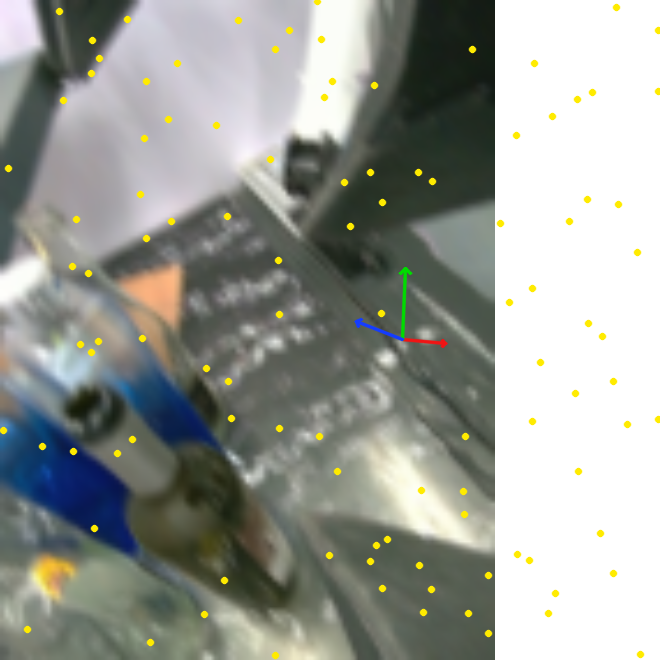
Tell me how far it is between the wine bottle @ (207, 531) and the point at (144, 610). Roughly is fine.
It comes to 121 millimetres.

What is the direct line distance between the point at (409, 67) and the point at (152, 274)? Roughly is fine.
I get 687 millimetres.

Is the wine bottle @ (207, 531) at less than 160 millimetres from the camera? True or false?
False.

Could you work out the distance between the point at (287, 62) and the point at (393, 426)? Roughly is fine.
It's about 645 millimetres.

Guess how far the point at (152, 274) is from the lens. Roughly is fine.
Roughly 731 millimetres from the viewpoint.

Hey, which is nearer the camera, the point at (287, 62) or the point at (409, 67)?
The closer one is the point at (409, 67).

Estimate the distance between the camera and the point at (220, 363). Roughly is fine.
That's 584 millimetres.

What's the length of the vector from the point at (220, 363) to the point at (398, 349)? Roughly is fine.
They're about 219 millimetres apart.

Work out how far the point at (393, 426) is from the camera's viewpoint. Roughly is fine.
Roughly 458 millimetres.

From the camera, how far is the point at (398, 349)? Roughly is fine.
About 521 millimetres.

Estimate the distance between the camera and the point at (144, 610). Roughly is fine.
Looks like 311 millimetres.

